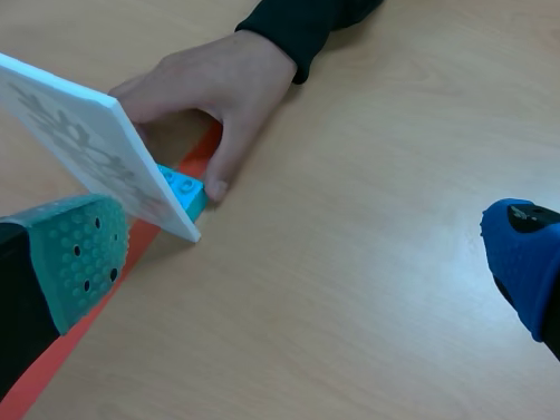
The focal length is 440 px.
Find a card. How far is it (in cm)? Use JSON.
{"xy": [77, 121], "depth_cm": 20.8}
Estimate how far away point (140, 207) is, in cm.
29.5
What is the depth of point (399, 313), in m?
0.293
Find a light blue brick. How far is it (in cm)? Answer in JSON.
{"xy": [189, 192], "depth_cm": 31.3}
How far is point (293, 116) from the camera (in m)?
0.365
